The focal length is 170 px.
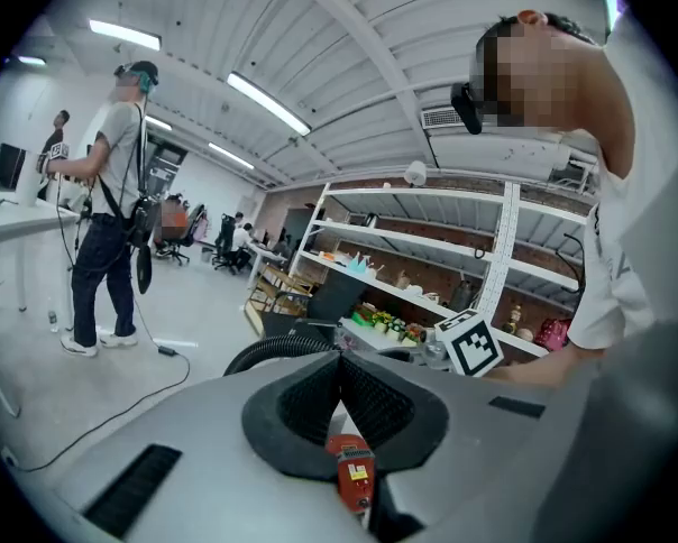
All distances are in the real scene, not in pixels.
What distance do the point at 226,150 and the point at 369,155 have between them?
10.971 ft

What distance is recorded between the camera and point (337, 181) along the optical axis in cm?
313.2

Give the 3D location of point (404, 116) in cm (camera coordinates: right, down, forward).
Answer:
(78.6, -185.9, 151.1)

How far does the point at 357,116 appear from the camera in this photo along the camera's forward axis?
1.770m

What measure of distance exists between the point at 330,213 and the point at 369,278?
1987 mm

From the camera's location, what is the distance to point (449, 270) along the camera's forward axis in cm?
158.5

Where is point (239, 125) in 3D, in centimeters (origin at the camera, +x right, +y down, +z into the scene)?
(-204.6, -300.0, 250.7)

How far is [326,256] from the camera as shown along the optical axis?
1966mm

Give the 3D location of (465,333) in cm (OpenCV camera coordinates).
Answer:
(14.5, 7.3, 16.3)

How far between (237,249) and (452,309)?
3.948 metres

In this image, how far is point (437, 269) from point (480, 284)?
18.56 inches

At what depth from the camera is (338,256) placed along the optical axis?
202.3 cm

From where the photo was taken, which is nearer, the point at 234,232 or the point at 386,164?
the point at 386,164

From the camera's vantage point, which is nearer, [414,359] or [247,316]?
[414,359]

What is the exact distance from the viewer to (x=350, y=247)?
248.7cm

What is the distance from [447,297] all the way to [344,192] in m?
1.658

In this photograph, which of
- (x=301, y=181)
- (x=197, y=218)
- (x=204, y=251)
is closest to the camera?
(x=197, y=218)

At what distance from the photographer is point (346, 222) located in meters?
2.668

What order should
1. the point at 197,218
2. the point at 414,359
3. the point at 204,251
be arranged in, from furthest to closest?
the point at 204,251, the point at 197,218, the point at 414,359

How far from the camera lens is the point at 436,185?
185.1 centimetres

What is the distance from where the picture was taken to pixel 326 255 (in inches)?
77.58

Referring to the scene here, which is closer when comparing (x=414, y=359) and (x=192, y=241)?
(x=414, y=359)

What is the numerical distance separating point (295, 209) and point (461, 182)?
2711 mm
